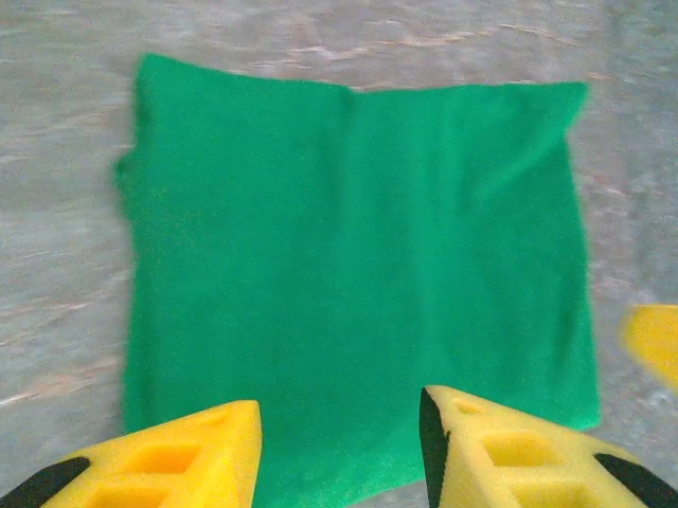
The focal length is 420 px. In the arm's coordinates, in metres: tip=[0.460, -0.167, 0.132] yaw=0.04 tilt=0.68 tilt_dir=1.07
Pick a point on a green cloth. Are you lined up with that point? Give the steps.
Green cloth: at (346, 249)
Spot straight below the gripper: (254, 356)
Error right in the picture ≈ 0.046 m
Error up in the picture ≈ 0.051 m
Picture right, in the arm's axes = (cos(yaw), sin(yaw)) = (cos(0.04), sin(0.04)) = (0.999, 0.040)
Picture up, in the arm's axes = (-sin(yaw), cos(yaw)) = (-0.040, 0.999)
Move = error right · picture right + error up · picture up = 0.046 · (0.999, 0.040) + 0.051 · (-0.040, 0.999) = (0.044, 0.053) m
Target = tip + move = (0.460, -0.167) + (0.044, 0.053) = (0.504, -0.114) m
Distance to move = √(0.044² + 0.053²) = 0.069 m
Lined up (within 0.02 m)? 0.069 ≥ 0.02, so no
